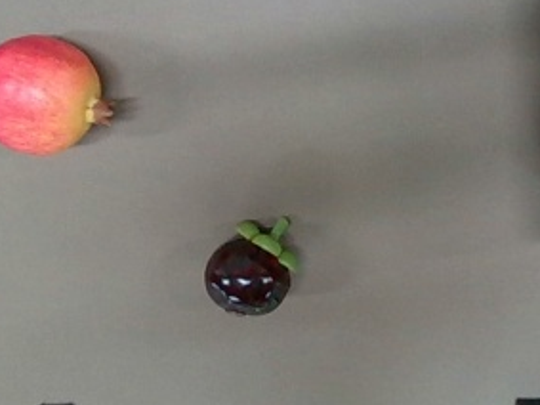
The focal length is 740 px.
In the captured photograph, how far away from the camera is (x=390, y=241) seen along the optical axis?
56.0 centimetres

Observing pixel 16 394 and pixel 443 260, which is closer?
pixel 443 260

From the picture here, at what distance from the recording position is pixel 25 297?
1.984 feet

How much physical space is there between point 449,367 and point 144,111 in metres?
0.315

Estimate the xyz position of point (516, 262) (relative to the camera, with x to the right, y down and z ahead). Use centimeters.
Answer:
(19.0, 4.6, 56.0)

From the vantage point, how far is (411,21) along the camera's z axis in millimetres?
491

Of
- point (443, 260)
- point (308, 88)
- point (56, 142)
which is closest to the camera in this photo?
point (56, 142)

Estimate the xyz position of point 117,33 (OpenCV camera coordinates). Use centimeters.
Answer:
(-10.4, -11.6, 51.1)

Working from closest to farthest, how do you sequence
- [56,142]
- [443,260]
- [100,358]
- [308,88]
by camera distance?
[56,142], [308,88], [443,260], [100,358]

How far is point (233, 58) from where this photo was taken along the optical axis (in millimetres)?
512

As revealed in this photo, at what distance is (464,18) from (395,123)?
8.8 cm

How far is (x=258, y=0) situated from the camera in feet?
1.620

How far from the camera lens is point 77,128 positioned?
0.487 m

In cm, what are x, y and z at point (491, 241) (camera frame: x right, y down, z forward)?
(16.9, 3.0, 55.4)

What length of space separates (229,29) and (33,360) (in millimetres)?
318

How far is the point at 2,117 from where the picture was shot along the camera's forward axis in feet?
1.550

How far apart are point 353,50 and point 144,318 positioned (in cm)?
26.9

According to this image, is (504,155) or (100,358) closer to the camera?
(504,155)

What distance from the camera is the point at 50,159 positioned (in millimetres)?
555

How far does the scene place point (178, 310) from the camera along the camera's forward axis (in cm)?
59.9

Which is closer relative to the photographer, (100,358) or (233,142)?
(233,142)

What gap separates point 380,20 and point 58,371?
383 millimetres
